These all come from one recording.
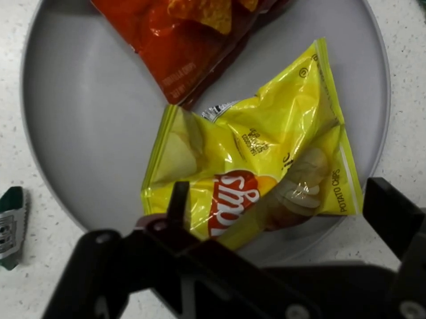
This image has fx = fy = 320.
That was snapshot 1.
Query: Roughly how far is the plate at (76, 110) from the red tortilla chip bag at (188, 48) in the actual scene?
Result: 3.6 in
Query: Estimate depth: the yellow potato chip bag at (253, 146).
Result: 8.9 in
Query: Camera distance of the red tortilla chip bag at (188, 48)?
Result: 7.8 in
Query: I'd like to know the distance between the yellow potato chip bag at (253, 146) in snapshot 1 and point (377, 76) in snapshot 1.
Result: 4.8 in
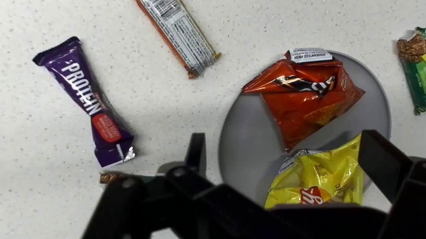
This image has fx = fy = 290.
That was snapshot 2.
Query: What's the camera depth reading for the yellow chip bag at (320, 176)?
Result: 15.6 in
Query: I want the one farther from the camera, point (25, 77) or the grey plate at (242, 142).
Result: The grey plate at (242, 142)
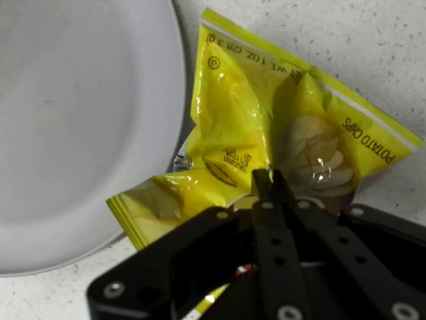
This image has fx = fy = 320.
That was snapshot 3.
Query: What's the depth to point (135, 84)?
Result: 8.2 in
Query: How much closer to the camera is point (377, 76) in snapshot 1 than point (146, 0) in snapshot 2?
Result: 1.7 in
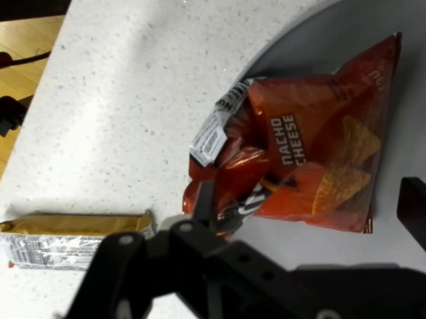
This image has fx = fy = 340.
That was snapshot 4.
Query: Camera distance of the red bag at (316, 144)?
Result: 6.1 in
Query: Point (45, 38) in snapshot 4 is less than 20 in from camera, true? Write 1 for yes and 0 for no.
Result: 0
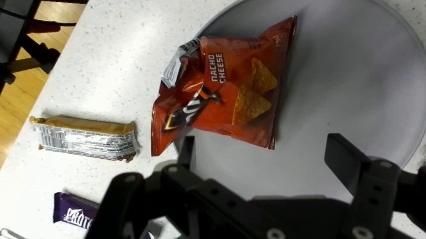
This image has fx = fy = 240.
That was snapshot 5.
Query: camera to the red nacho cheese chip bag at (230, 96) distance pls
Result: 7.9 in
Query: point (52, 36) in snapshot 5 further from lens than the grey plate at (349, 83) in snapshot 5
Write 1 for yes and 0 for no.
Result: 1
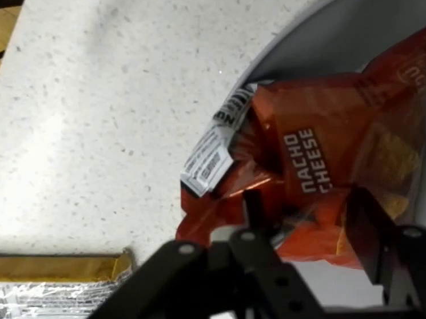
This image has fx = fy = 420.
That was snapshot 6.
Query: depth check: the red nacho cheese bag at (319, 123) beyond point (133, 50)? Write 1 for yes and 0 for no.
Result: 0
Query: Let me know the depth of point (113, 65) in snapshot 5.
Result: 10.5 in
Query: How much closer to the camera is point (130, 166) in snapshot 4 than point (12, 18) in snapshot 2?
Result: 2.0 in
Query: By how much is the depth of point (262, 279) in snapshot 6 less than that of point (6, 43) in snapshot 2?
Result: 8.5 in
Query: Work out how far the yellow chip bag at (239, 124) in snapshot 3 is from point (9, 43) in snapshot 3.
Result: 6.2 in
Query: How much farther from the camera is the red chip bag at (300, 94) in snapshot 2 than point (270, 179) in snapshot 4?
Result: 6.9 in
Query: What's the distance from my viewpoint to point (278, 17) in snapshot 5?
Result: 9.0 in
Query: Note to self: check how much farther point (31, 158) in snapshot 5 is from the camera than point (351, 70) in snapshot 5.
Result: 3.3 in
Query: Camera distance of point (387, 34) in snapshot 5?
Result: 8.9 in
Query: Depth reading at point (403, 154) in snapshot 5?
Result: 10.3 in
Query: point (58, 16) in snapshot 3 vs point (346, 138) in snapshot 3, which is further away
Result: Point (58, 16) in snapshot 3
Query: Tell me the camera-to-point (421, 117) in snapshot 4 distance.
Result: 8.2 in
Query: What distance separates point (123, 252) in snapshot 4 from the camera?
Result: 4.0 in
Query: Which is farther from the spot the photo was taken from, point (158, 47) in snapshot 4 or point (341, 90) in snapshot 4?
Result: Point (158, 47) in snapshot 4
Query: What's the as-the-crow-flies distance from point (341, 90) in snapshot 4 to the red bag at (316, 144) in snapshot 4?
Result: 1.3 in
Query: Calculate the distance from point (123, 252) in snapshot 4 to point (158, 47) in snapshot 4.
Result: 5.8 in
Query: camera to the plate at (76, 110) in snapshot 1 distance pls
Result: 8.9 in
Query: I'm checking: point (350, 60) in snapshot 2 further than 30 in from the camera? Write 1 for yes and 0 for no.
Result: 0
